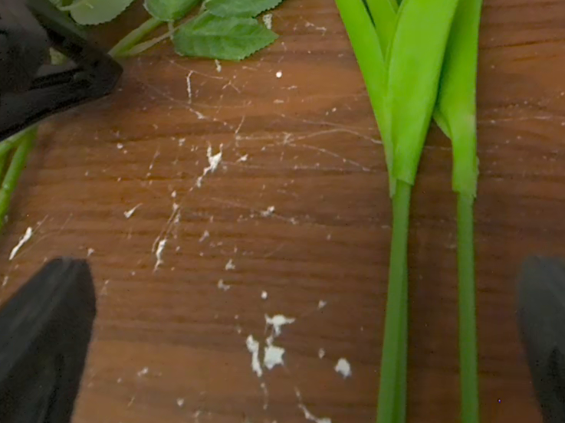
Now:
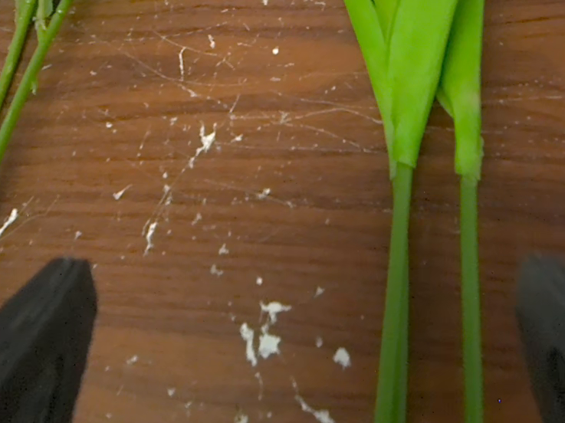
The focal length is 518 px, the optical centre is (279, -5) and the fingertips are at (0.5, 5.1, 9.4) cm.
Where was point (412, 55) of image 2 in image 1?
[410, 77]
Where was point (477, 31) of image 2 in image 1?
[473, 54]
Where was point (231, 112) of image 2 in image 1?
[237, 133]
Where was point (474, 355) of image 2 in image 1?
[470, 359]
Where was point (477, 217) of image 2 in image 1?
[473, 230]
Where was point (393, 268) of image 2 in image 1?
[393, 275]
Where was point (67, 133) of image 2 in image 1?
[80, 154]
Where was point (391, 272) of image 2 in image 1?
[391, 280]
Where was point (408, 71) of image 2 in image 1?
[406, 93]
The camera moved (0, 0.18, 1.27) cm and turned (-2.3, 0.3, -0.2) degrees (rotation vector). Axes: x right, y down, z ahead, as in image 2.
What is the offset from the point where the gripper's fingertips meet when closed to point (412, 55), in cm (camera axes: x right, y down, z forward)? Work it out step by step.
Same point in image 1: (410, 77)
Lens distortion: small
Without the rotation = (410, 77) rotated by (2.3, -0.3, 0.2) degrees = (406, 56)
Disparity in x = 406 - 412 = -6 px, too small to triangulate
Depth by eye ≈ 17.6 cm
Right of the camera = (x - centre x) × depth / focal length = (412 - 279) × 17.6 / 518 = 4.5 cm
Down from the camera = (y - centre y) × depth / focal length = (55 - (-5)) × 17.6 / 518 = 2.0 cm
Offset = (right, down, depth) - fingertips = (4.5, 2.0, 17.6) - (0.5, 5.1, 9.4) = (4.0, -3.1, 8.2) cm
Between the fingers? no
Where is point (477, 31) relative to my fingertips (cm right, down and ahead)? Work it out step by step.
Same point in image 1: (473, 54)
Lens distortion: small, but non-square pixels can throw off triangulation
Depth by eye ≈ 18.0 cm
Right of the camera = (x - centre x) × depth / focal length = (477 - 279) × 18.0 / 518 = 6.9 cm
Down from the camera = (y - centre y) × depth / focal length = (31 - (-5)) × 18.0 / 518 = 1.3 cm
Offset = (right, down, depth) - fingertips = (6.9, 1.3, 18.0) - (0.5, 5.1, 9.4) = (6.4, -3.8, 8.6) cm
Between the fingers? no
